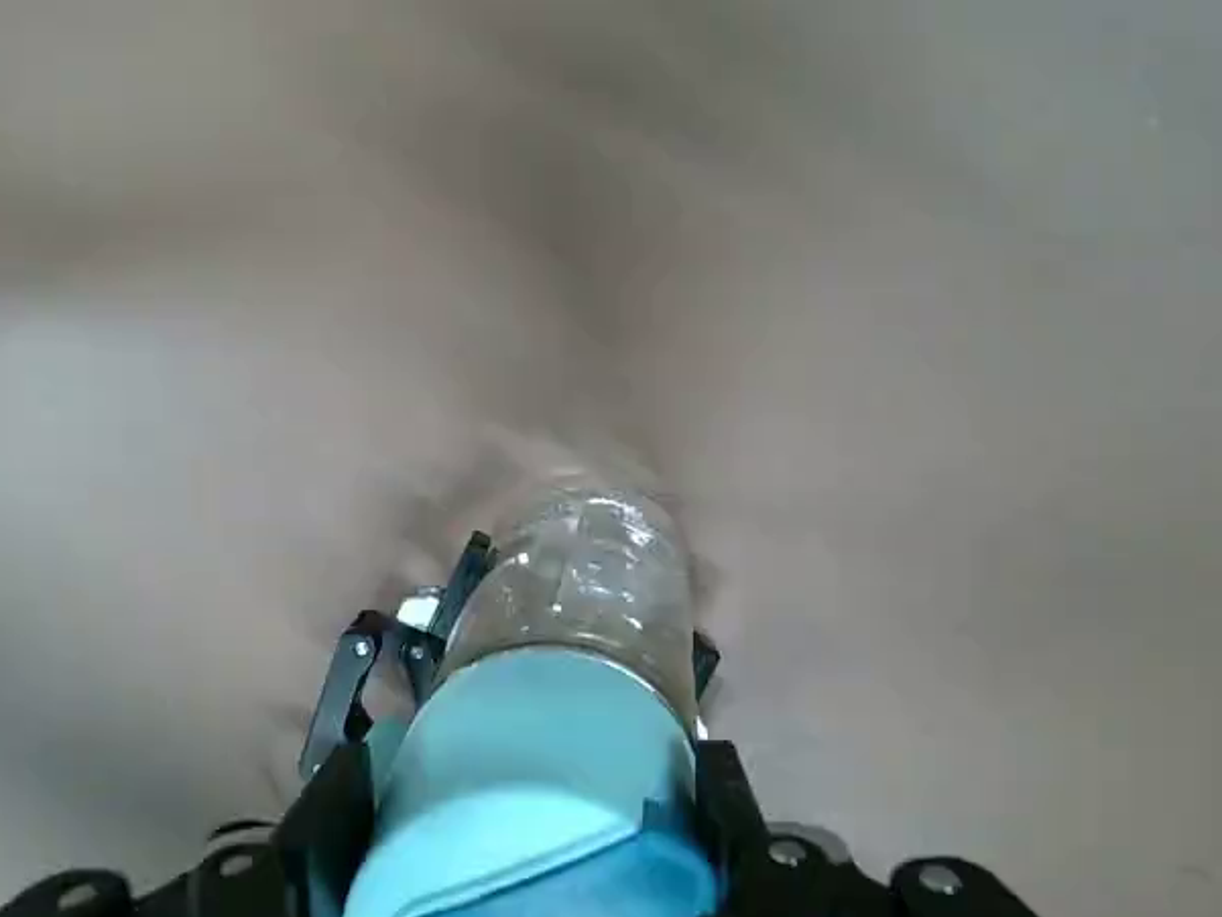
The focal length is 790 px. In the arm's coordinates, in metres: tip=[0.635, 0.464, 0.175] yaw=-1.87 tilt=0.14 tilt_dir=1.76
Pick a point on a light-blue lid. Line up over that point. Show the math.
Light-blue lid: pixel (535, 814)
Spot straight below the gripper: (536, 767)
Error right in the picture ≈ 0.007 m
Error up in the picture ≈ 0.012 m (as if seen from straight overhead; perspective puts the point's pixel below the landing spot)
Picture right, in the arm's axes = (cos(yaw), sin(yaw)) = (cos(-1.87), sin(-1.87)) = (-0.295, -0.956)
Picture up, in the arm's axes = (-sin(yaw), cos(yaw)) = (0.956, -0.295)
Move = error right × picture right + error up × picture up = 0.007 × (-0.295, -0.956) + 0.012 × (0.956, -0.295) = (0.009, -0.010) m
Target = tip + move = (0.635, 0.464) + (0.009, -0.010) = (0.644, 0.454) m
Distance to move = √(0.009² + (-0.010)²) = 0.013 m
Lined up to begin with (within 0.02 m)? 0.013 < 0.02, so yes
